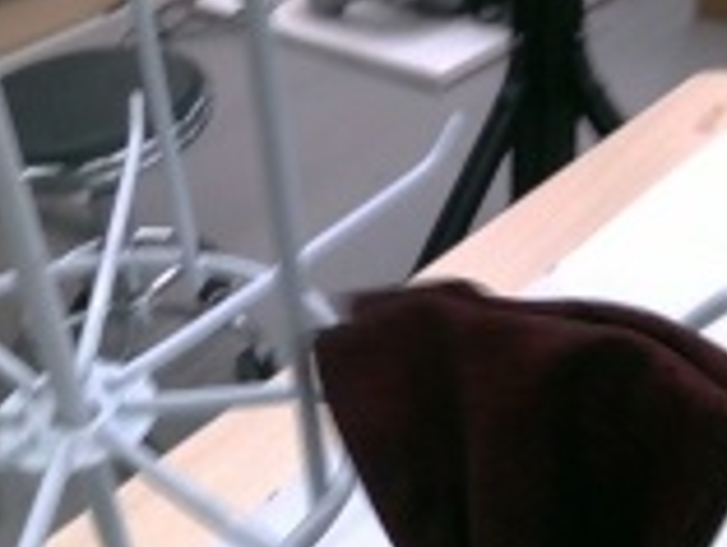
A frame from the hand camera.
Query: distance camera the point at (409, 48)
(in metres)
Result: ~2.33 m.
Query: Work out whether the point at (641, 104) or the point at (710, 16) is the more distant one.
Result: The point at (710, 16).
Query: What's the as-the-crow-flies distance from the point at (553, 238) to the point at (710, 16) (metres)?
Result: ~2.05 m.
Query: At what distance from the camera does the point at (553, 238) appear (metres)?
Result: ~0.58 m.
Query: Range to the point at (423, 20) (metres)?
Result: ~2.45 m.
